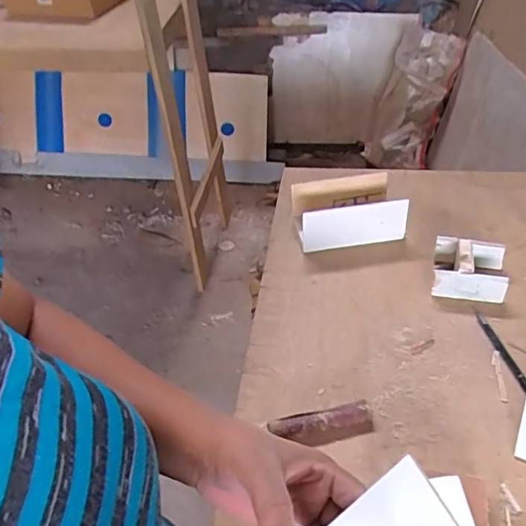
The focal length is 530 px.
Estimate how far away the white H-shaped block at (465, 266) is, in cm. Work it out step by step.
Edges: (433, 279), (509, 279)
Actual size ≈ 9.4 cm
Size in the image = 509 - 433 = 76 px
Distance from the camera = focal length · actual size / size in the image = 530 · 9.4 / 76 = 65.6 cm
